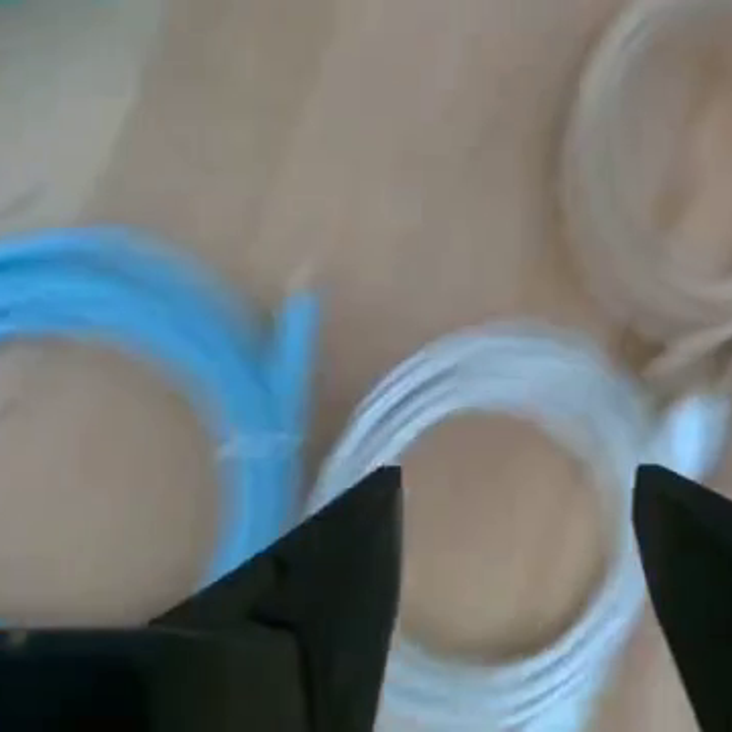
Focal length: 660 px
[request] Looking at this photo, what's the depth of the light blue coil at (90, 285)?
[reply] 7.3 inches
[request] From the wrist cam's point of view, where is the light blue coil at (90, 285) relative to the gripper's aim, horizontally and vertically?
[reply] Left 4.5 inches / up 0.6 inches
